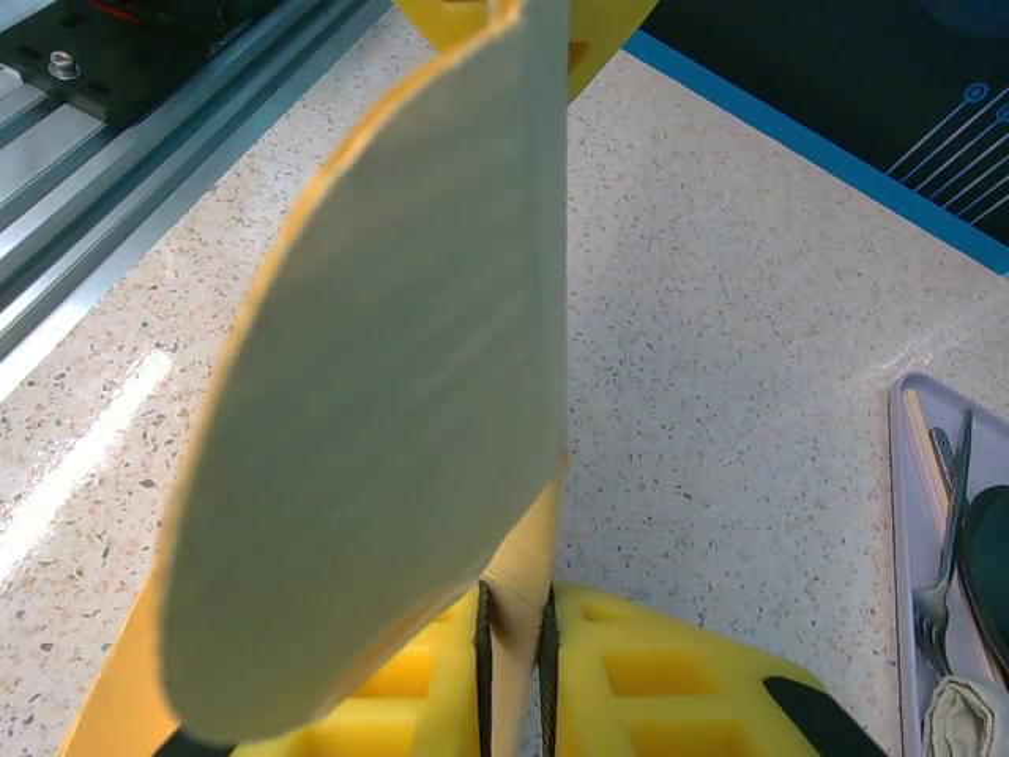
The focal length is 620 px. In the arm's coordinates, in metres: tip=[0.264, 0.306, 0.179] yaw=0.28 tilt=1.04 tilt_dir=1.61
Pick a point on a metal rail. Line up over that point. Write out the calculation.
Metal rail: pixel (63, 139)
Spot straight below the gripper: (516, 614)
Gap right in the image ≈ -0.167 m
Gap up in the image ≈ 0.237 m
Image right, in the arm's axes = (cos(yaw), sin(yaw)) = (cos(0.28), sin(0.28)) = (0.961, 0.276)
Image up, in the arm's axes = (-sin(yaw), cos(yaw)) = (-0.276, 0.961)
Move = gap right × image right + gap up × image up = -0.167 × (0.961, 0.276) + 0.237 × (-0.276, 0.961) = (-0.226, 0.182) m
Goal = tip + move = (0.264, 0.306) + (-0.226, 0.182) = (0.038, 0.488) m
Distance to move = √((-0.226)² + 0.182²) = 0.290 m
Already lined up (within 0.02 m)? 0.290 ≥ 0.02, so no
